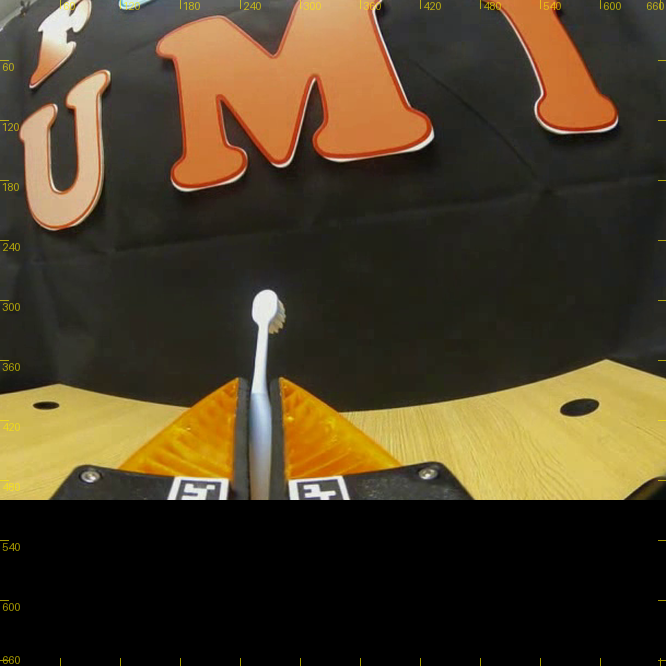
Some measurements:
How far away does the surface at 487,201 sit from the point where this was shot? The distance between the lens and the surface at 487,201 is 41.4cm.
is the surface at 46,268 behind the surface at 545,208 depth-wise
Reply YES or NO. YES.
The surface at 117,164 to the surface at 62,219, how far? A straight line from the surface at 117,164 to the surface at 62,219 would be 18.2cm long.
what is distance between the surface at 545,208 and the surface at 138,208 The Euclidean distance from the surface at 545,208 to the surface at 138,208 measures 59.3cm.
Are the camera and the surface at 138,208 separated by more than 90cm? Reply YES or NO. NO.
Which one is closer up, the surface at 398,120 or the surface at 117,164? Looking at the surface at 398,120 and the surface at 117,164, what sits nearer the lens is the surface at 398,120.
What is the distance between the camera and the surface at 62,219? From where the picture was taken, the surface at 62,219 is about 51.1cm away.
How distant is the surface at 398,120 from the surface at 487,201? The vector from the surface at 487,201 to the surface at 398,120 has a length of 15.9cm.
